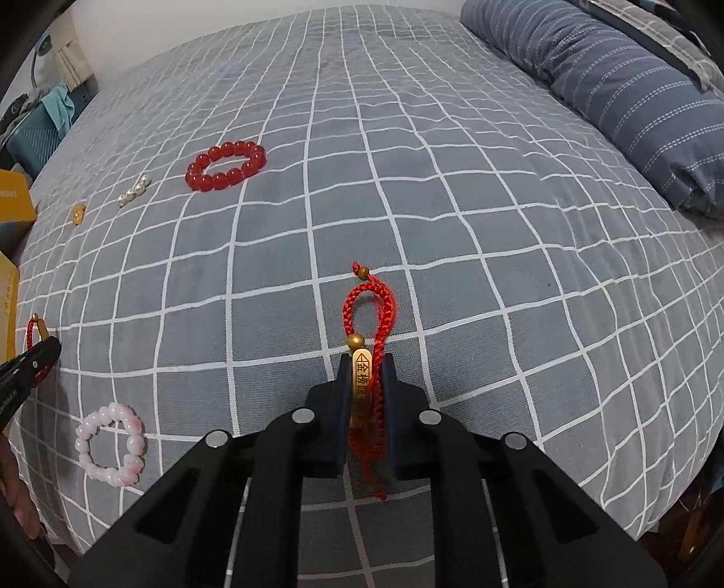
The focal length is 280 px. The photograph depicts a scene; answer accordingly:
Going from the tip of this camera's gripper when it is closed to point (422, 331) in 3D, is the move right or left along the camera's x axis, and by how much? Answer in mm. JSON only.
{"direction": "right", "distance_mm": 25}

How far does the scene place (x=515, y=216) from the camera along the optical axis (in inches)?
6.82

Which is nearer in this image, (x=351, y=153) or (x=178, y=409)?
(x=178, y=409)

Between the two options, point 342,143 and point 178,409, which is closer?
point 178,409

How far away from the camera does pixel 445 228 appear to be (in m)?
0.166

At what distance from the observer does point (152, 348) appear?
0.124 meters

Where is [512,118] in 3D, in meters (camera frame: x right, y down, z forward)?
(0.180, -0.222, 0.264)

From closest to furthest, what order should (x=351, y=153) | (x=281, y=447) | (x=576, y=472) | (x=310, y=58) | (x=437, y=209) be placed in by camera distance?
(x=281, y=447), (x=576, y=472), (x=437, y=209), (x=351, y=153), (x=310, y=58)

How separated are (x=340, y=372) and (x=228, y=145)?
9.37 inches

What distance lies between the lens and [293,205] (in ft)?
0.567

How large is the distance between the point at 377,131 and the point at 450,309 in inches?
6.96

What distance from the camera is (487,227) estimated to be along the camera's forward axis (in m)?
0.168

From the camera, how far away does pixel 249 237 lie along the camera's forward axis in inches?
6.25

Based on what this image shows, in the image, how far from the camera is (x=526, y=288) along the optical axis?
0.148m

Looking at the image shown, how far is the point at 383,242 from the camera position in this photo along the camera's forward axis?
0.158 m

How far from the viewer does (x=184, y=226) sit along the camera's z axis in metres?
0.164

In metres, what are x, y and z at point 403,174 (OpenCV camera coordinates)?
(0.025, -0.087, 0.188)

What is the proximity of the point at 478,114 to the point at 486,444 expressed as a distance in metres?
0.333

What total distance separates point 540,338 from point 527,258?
0.176 ft

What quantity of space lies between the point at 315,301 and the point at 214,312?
0.057 m

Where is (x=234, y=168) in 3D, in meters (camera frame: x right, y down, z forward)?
(-0.110, -0.103, 0.192)

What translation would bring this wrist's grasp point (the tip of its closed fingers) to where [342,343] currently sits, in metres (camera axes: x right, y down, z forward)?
(-0.014, -0.013, 0.003)

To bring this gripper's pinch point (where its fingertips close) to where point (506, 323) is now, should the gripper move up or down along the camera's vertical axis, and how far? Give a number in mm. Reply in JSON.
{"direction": "up", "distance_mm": 21}

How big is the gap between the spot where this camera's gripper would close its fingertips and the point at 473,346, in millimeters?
53

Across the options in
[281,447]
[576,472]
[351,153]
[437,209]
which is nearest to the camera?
[281,447]

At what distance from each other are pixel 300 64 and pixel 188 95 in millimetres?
221

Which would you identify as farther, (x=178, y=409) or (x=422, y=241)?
(x=422, y=241)
